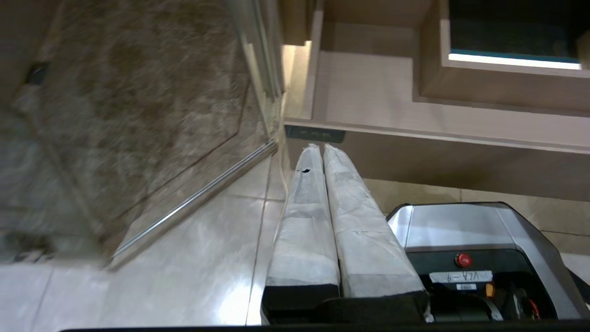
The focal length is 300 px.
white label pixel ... x=460, y=277
